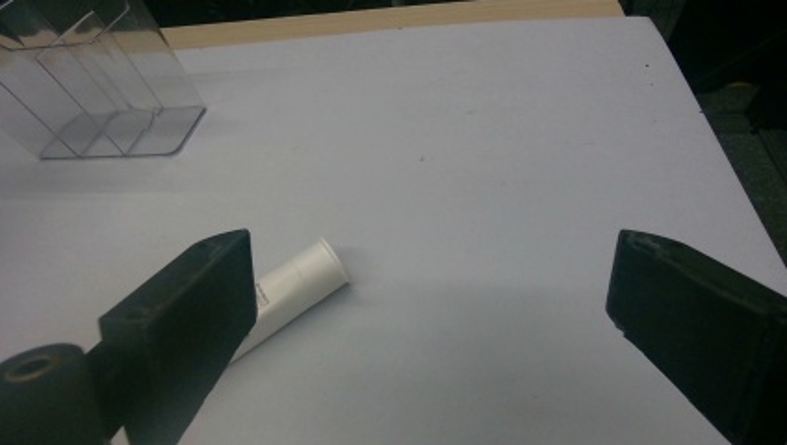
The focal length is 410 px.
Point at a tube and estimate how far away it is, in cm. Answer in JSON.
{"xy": [297, 286], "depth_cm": 17.9}
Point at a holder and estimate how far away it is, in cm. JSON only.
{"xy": [103, 84], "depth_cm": 26.7}
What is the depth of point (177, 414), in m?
0.066
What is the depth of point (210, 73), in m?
0.360
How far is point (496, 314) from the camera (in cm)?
17.9
